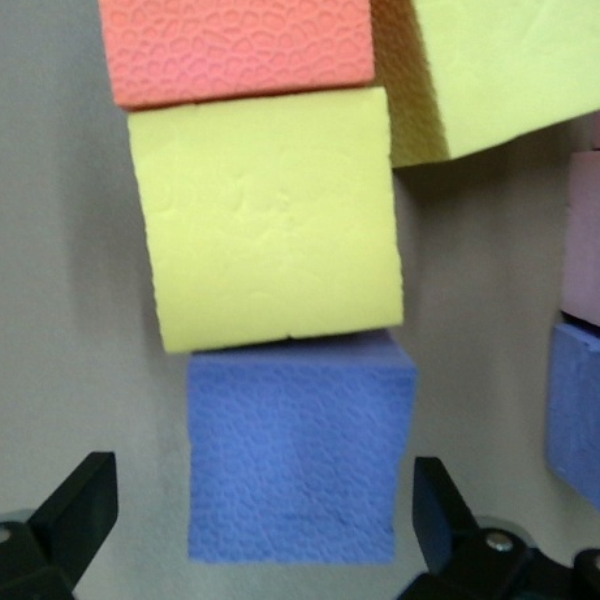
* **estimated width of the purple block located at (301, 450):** 2.1 in
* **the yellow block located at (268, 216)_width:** 2.4 in
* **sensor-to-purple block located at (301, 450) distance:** 4.9 in
